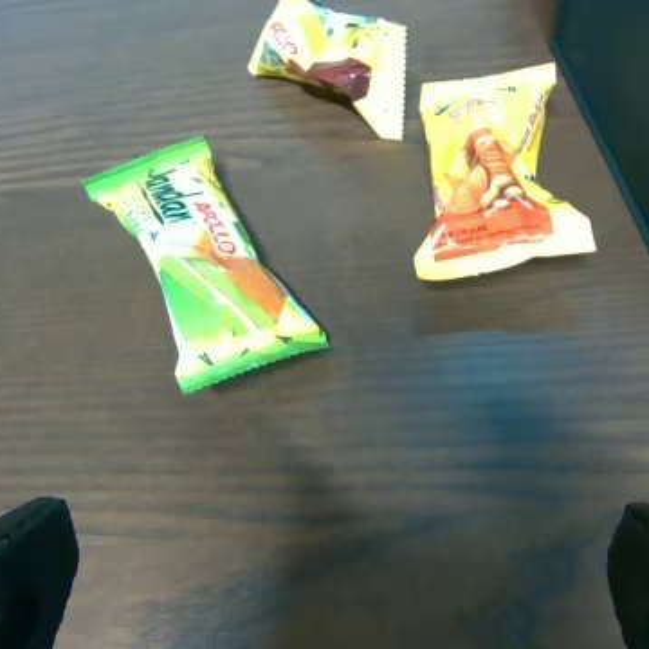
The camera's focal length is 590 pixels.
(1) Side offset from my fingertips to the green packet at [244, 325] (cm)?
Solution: 3.3 cm to the left
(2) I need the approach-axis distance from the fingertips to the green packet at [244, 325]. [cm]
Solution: about 12.0 cm
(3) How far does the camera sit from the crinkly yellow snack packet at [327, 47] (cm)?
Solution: about 29.1 cm
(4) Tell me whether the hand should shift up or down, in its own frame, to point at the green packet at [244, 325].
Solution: down
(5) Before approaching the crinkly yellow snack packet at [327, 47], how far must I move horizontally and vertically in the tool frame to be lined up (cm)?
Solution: 0.5 cm to the left, then 6.9 cm up
